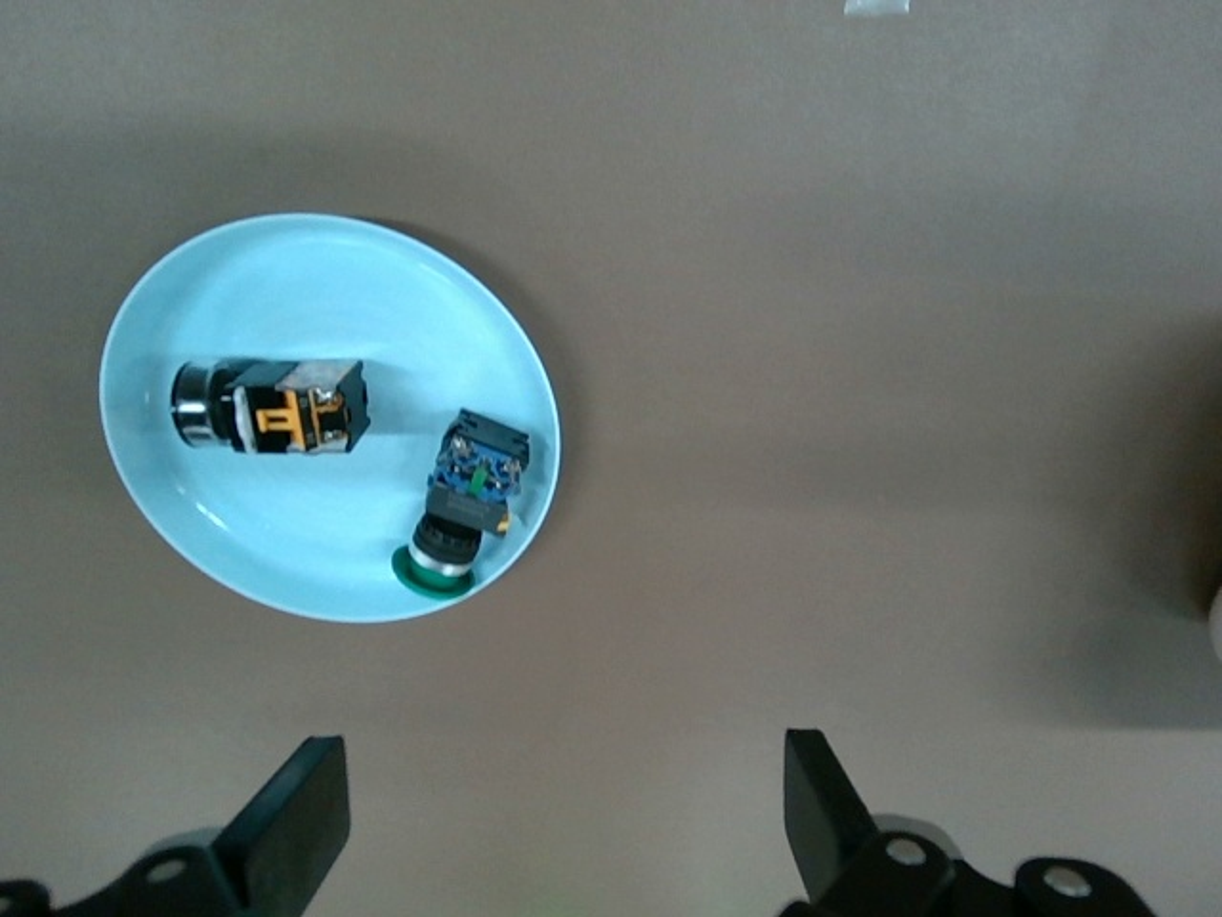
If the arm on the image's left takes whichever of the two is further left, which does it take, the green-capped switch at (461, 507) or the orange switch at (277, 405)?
the orange switch

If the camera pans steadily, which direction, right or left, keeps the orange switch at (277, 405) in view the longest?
left

